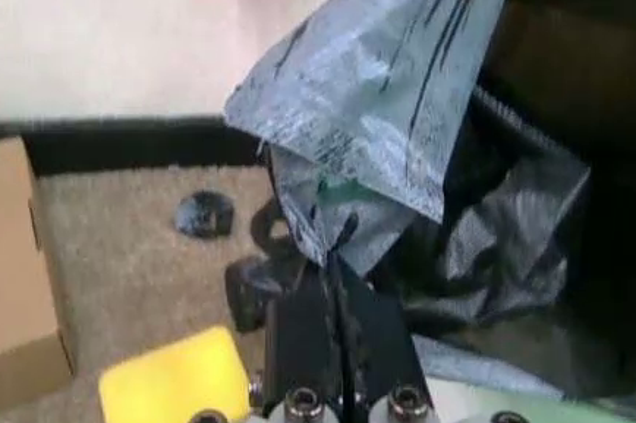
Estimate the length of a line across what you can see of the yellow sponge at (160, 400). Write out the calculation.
Actual span ≈ 11.3 cm
Opposite edges: (105, 422), (244, 369)
Apparent span = √((244 - 105)² + (422 - 369)²) = 149 px
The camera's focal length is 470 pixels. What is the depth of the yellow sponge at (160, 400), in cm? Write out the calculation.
Depth = focal length × actual span / apparent span = 470 × 11.3 / 149 = 35.6 cm
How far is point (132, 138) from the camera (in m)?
0.501
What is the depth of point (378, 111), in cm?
12.7
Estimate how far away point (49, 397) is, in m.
0.385
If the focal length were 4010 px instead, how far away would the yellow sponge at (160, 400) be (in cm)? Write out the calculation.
Depth = focal length × actual span / apparent span = 4010 × 11.3 / 149 = 304.1 cm
